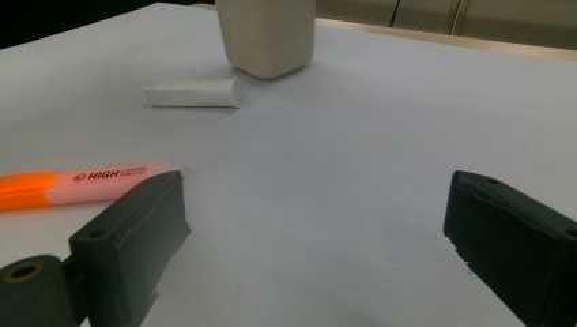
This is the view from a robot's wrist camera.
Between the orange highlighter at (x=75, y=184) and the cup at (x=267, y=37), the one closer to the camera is the orange highlighter.
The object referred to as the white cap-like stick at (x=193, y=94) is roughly 0.09 meters long.
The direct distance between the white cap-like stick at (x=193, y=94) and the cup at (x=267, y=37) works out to 0.09 meters.
